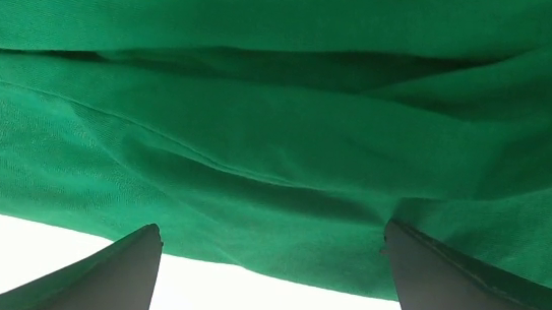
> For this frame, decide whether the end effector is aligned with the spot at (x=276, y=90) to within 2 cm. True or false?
False
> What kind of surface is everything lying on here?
A plain white surface
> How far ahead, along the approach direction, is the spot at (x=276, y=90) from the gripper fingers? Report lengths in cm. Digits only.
2.3
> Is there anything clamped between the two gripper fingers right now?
No, the fingers are apart
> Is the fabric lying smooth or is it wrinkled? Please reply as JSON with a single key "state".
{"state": "wrinkled"}
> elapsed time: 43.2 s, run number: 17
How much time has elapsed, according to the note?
The elapsed time is 43.2 s.
